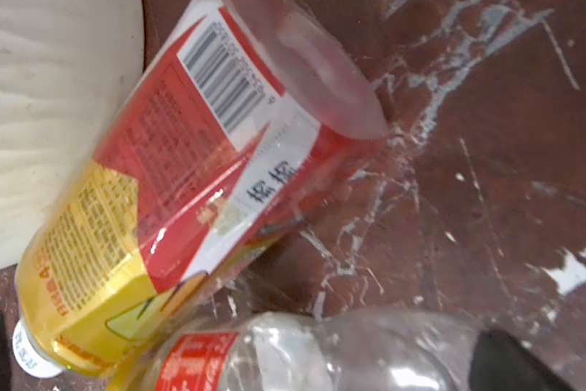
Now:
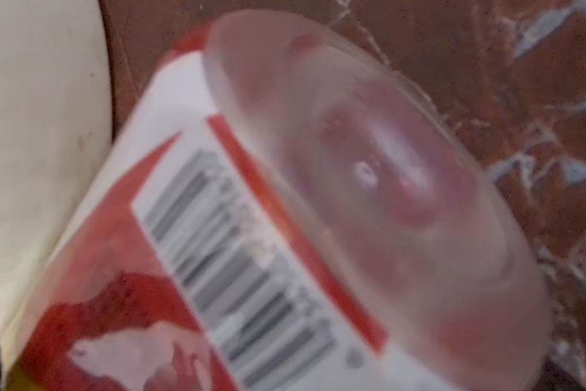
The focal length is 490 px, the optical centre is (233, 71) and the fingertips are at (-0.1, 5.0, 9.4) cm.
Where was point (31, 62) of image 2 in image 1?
[99, 18]
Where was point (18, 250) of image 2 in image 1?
[79, 143]
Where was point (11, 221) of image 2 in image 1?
[78, 119]
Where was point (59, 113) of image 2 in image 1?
[111, 56]
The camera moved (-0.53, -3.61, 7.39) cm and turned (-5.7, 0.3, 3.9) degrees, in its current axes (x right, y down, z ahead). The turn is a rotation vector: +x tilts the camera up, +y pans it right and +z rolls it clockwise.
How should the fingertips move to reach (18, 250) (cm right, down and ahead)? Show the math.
Same point in image 1: (79, 143)
Lens distortion: small
Corrected for the turn = (79, 143) rotated by (5.7, -0.3, -3.9) degrees = (81, 104)
Parallax in y = 104 − 250 = -146 px
Pixels from centre = 104 − 71 = 33 px
Depth = (focal length × move down − pixels from centre × move ahead) / parallax = (490 × (-3.61) − 33 × 7.39) / (-146) = (-1768.9 − 243.87) / (-146) = -2012.77 / (-146) = 13.8 cm
Right of the camera ≈ -6.0 cm
Down from the camera ≈ 4.7 cm
From the fingertips = (right, down, depth) − fingertips = (-6.0, 4.7, 13.8) − (-0.1, 5.0, 9.4) = (-5.9, -0.3, 4.4) cm
Between the fingers? no
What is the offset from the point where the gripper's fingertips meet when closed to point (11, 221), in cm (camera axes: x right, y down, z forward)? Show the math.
Same point in image 1: (78, 119)
Lens distortion: small
Corrected for the turn = (78, 119) rotated by (5.7, -0.3, -3.9) degrees = (78, 81)
Parallax in y = 81 − 221 = -140 px
Pixels from centre = 81 − 71 = 10 px
Depth = (focal length × move down − pixels from centre × move ahead) / parallax = (490 × (-3.61) − 10 × 7.39) / (-140) = (-1768.9 − 73.9) / (-140) = -1842.8 / (-140) = 13.2 cm
Right of the camera ≈ -5.9 cm
Down from the camera ≈ 3.7 cm
From the fingertips = (right, down, depth) − fingertips = (-5.9, 3.7, 13.2) − (-0.1, 5.0, 9.4) = (-5.8, -1.3, 3.8) cm
Between the fingers? no
